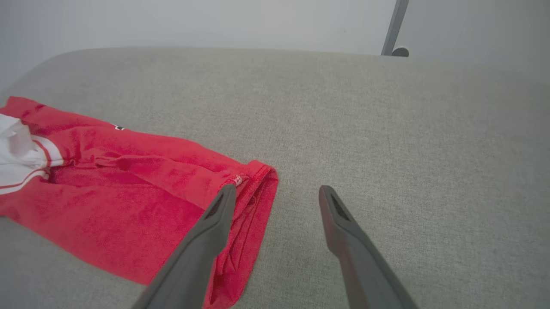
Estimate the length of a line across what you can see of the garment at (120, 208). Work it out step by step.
Actual span ≈ 13.6 cm
Opposite edges: (102, 268), (143, 133)
Span in the image = √((143 - 102)² + (268 - 133)²) = 141 px
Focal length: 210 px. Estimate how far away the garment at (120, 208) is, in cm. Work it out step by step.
Depth = focal length · actual span / span in the image = 210 · 13.6 / 141 = 20.3 cm
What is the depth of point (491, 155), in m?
0.215
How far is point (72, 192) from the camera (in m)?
0.215
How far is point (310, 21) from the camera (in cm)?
51.1
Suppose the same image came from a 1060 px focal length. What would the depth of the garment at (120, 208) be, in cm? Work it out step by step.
Depth = focal length · actual span / span in the image = 1060 · 13.6 / 141 = 102.2 cm
